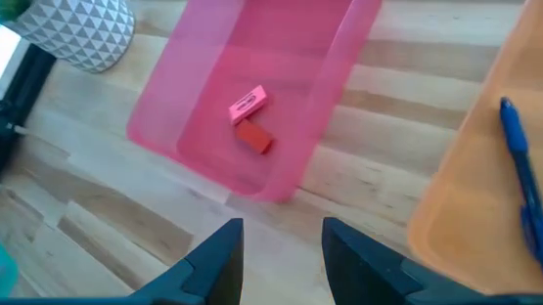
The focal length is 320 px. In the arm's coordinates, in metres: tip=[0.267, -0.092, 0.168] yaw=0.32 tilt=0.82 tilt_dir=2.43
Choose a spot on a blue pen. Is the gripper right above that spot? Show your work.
Blue pen: at (524, 191)
Where the gripper would land: (375, 261)
Error right in the picture: about 0.107 m
Error up in the picture: about 0.044 m
Picture right, in the arm's axes = (cos(yaw), sin(yaw)) = (cos(0.32), sin(0.32)) = (0.949, 0.315)
Picture up, in the arm's axes = (-sin(yaw), cos(yaw)) = (-0.315, 0.949)
Move = error right * picture right + error up * picture up = 0.107 * (0.949, 0.315) + 0.044 * (-0.315, 0.949) = (0.088, 0.075) m
New position = tip + move = (0.267, -0.092) + (0.088, 0.075) = (0.355, -0.017) m
Length of the move = sqrt(0.088^2 + 0.075^2) = 0.116 m
Lined up (within 0.02 m)? 0.116 >= 0.02, so no
